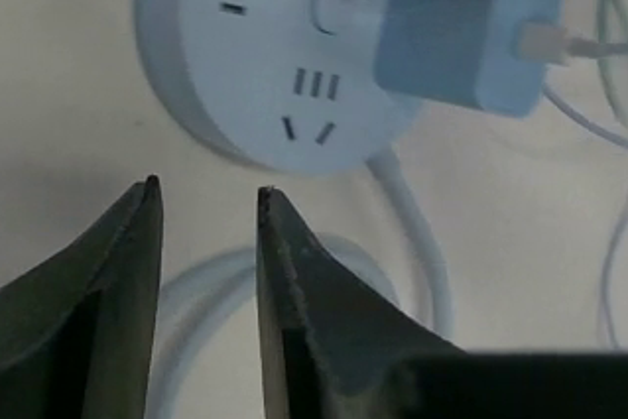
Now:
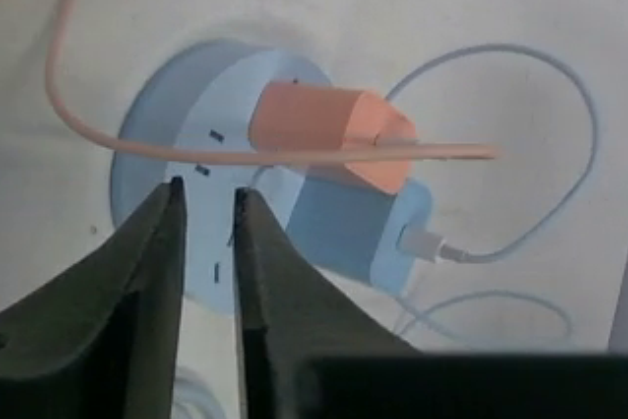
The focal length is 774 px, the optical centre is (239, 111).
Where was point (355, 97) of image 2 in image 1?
moved
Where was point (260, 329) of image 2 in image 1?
on the gripper
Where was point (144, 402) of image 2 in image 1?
on the gripper
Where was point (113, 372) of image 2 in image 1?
on the gripper
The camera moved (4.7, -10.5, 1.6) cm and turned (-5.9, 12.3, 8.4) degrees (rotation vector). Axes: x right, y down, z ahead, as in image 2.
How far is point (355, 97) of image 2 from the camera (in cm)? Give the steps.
Match in image 1: it moved, so can't triangulate
Depth by eye ≈ 25.4 cm
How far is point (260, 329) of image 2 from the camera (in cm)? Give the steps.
Match in image 1: it moves with the camera, so can't triangulate
Depth by eye ≈ 8.1 cm
